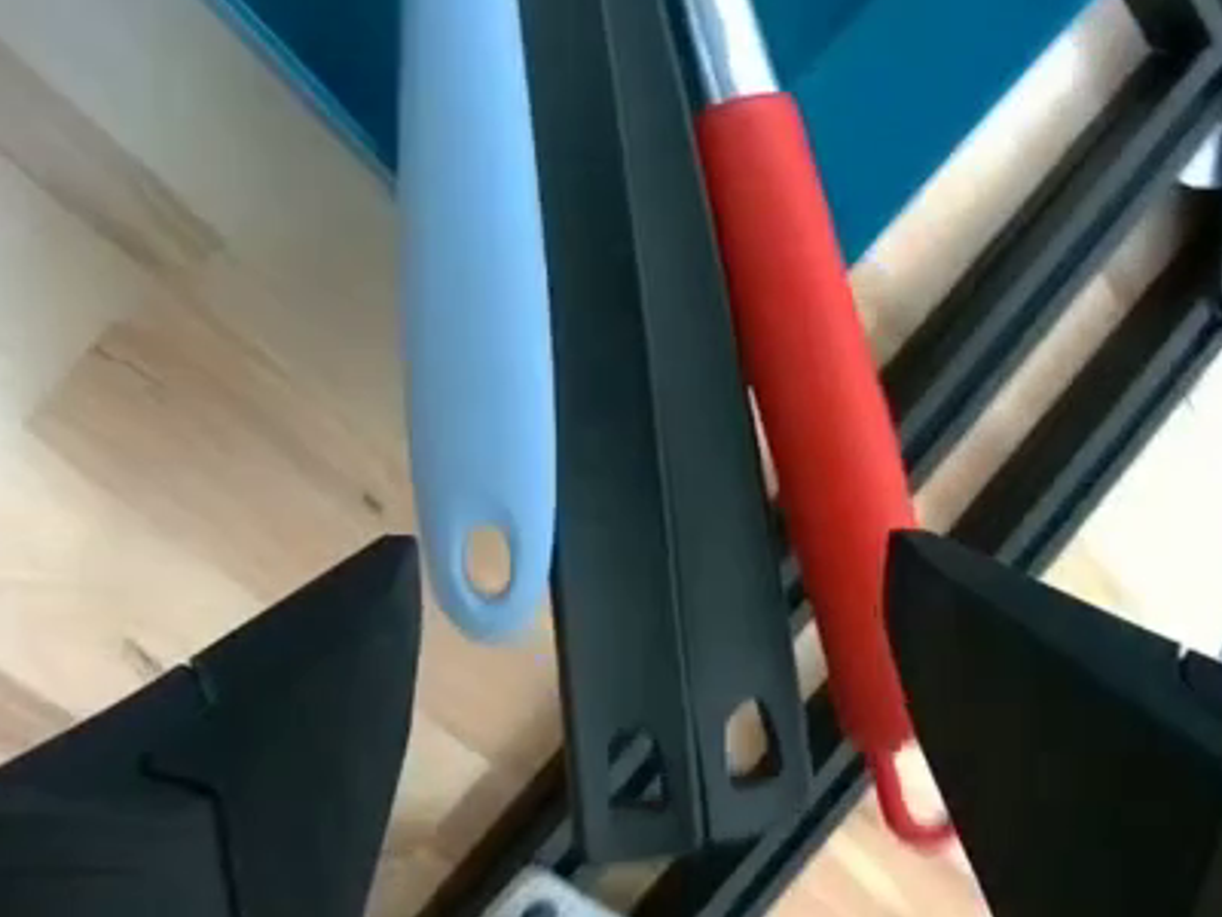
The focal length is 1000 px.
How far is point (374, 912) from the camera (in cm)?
25.2
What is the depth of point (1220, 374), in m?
0.314
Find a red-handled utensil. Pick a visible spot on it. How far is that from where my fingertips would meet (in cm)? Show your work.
Where the fingertips would meet: pixel (674, 588), depth ~ 10.9 cm
Red-handled utensil: pixel (804, 346), depth ~ 17.0 cm
Forward = object depth - fingertip depth = 17.0 - 10.9 = 6.1 cm
Right of the fingertips ~ 2.8 cm
Down from the fingertips ~ -3.1 cm
Total distance = sqrt(forward**2 + right**2 + down**2) = sqrt(6.1**2 + 2.8**2 + (-3.1)**2) = 7.4 cm
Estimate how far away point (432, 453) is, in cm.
14.7
